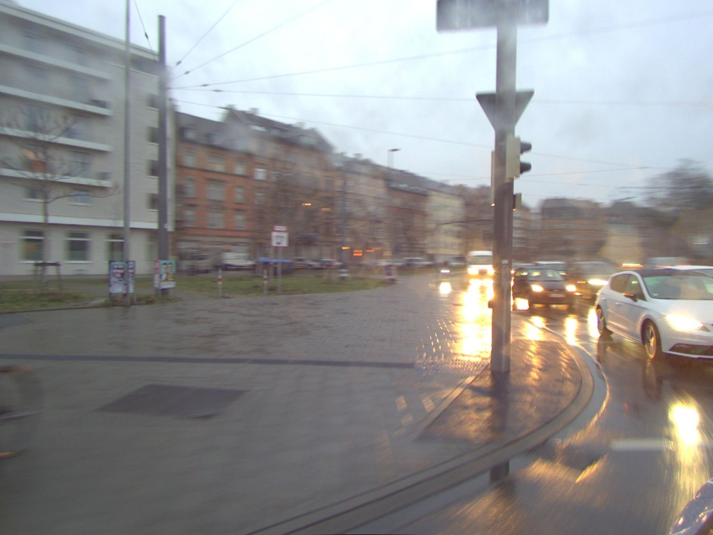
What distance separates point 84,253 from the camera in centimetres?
3564

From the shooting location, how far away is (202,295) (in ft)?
52.7

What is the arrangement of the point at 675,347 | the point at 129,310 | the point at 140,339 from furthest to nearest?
1. the point at 129,310
2. the point at 140,339
3. the point at 675,347

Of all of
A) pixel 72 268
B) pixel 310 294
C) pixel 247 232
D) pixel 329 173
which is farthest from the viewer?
pixel 329 173

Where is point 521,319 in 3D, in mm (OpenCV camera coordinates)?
(4313, 1307, 11476)

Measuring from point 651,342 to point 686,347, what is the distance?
0.83 m

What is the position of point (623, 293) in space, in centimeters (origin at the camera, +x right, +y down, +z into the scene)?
(533, 50, 870)

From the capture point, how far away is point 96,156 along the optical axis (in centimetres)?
3547

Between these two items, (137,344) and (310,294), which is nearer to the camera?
(137,344)

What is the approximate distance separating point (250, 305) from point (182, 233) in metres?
41.1

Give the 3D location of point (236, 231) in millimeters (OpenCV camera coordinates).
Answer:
(-16440, -4839, 61050)

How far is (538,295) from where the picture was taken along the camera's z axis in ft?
51.7

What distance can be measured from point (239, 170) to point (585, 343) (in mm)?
58620

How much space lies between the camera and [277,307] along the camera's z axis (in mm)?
12754

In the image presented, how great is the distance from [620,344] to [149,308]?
36.8 ft

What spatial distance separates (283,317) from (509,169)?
6.56 m

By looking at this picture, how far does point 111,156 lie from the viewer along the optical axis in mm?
36212

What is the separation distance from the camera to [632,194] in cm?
2926

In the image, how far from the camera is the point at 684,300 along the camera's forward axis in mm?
7099

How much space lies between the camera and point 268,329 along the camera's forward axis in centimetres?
891

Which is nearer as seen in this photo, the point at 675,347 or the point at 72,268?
the point at 675,347

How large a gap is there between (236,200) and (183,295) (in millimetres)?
47449

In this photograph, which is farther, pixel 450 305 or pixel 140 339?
pixel 450 305
